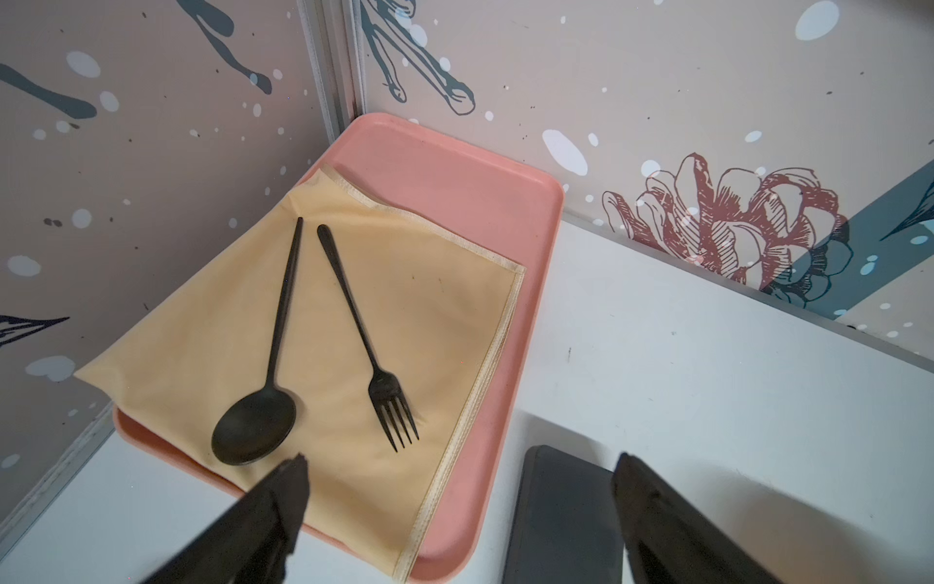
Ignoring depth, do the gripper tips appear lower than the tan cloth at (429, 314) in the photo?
Yes.
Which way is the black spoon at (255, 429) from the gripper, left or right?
Left.
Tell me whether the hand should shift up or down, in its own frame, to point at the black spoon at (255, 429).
Down.
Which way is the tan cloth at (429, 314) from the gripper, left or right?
Left.
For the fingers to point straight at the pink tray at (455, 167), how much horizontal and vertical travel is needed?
Left by 7 mm, up by 29 mm.
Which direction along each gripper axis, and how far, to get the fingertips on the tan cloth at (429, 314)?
Left by 28 mm, down by 66 mm, forward by 190 mm.
